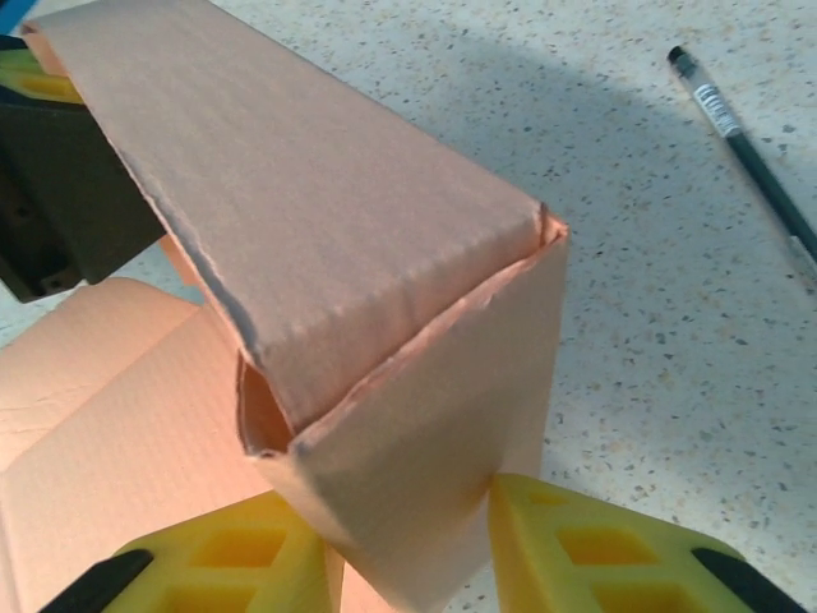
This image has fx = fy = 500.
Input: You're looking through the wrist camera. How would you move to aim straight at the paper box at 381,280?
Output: The offset is 4 mm left and 52 mm up.
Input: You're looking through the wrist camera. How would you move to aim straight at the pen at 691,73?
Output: The offset is 126 mm right and 70 mm up.
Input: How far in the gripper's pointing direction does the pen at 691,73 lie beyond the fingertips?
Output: 184 mm more.
